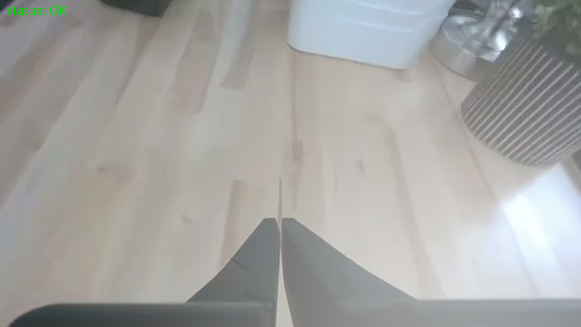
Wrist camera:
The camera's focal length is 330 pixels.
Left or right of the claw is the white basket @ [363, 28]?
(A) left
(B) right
B

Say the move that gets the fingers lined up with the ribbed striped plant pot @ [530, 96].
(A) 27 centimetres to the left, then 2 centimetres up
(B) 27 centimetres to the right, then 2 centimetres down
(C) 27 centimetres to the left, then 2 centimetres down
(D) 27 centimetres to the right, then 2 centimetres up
D

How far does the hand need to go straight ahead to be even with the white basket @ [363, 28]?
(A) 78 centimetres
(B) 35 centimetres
B

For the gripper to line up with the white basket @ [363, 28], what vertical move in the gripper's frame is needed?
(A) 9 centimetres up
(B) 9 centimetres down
A

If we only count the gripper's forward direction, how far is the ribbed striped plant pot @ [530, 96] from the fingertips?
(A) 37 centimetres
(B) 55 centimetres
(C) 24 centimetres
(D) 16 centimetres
C

